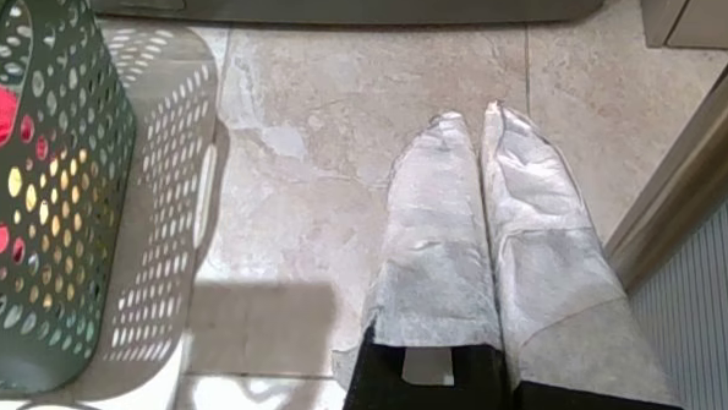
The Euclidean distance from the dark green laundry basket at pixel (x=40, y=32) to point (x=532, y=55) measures 488 mm.
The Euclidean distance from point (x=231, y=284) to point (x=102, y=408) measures 156 mm.
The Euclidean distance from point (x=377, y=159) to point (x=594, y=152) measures 219 mm.
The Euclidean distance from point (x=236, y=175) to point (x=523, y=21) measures 341 mm.
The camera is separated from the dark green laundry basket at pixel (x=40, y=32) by 572 mm.
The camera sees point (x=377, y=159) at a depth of 801 mm.
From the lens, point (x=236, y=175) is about 804 mm away.
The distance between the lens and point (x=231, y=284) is 763 mm.
